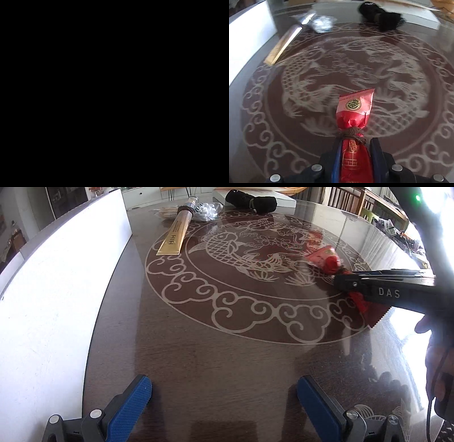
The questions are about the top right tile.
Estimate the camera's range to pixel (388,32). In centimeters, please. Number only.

24.8

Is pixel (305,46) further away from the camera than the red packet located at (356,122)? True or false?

True.

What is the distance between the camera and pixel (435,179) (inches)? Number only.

2.0

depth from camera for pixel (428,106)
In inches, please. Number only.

5.4

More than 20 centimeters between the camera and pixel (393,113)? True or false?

False.

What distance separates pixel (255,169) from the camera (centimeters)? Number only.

11.2

